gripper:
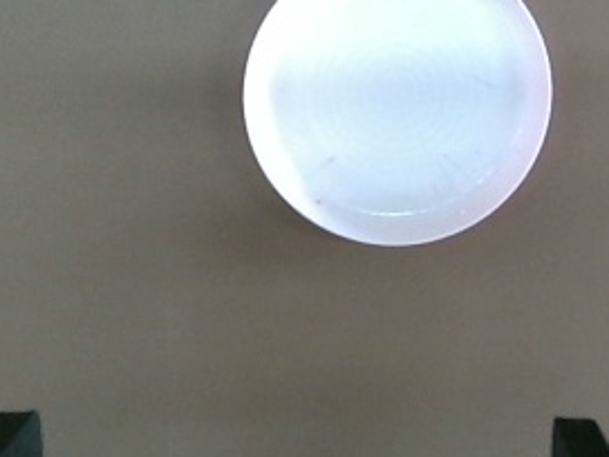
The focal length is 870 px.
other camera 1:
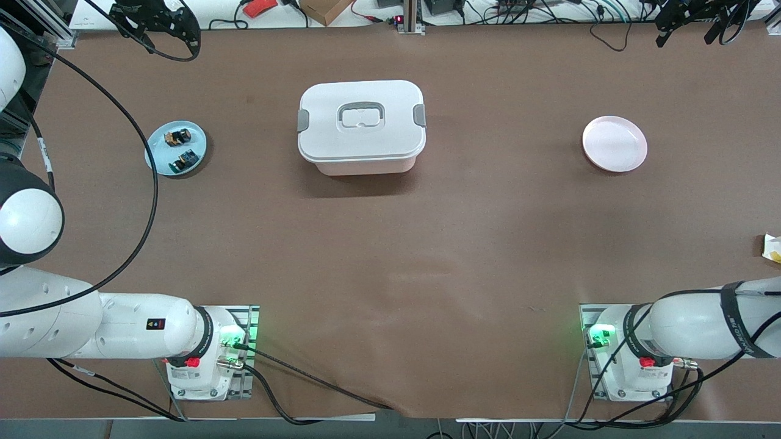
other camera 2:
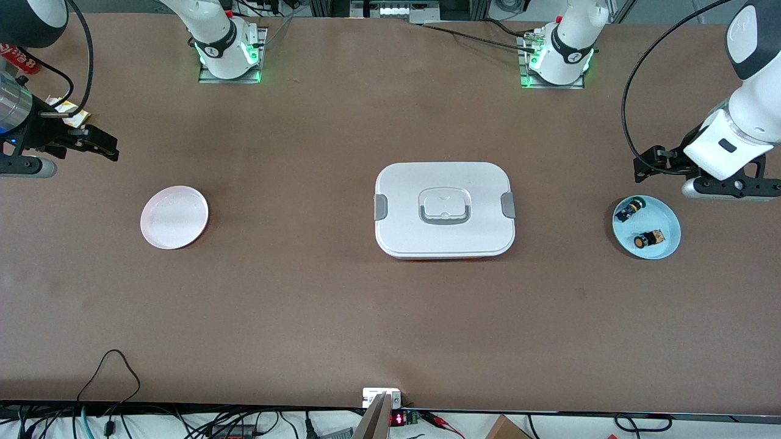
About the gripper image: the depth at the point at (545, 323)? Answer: approx. 0.578m
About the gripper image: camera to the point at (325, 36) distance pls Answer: approx. 0.514m
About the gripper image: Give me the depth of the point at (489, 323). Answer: approx. 0.578m
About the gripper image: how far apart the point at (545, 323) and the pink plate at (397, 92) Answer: approx. 0.186m
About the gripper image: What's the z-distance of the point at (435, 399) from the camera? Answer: approx. 0.597m
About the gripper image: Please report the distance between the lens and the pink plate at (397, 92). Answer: approx. 0.525m
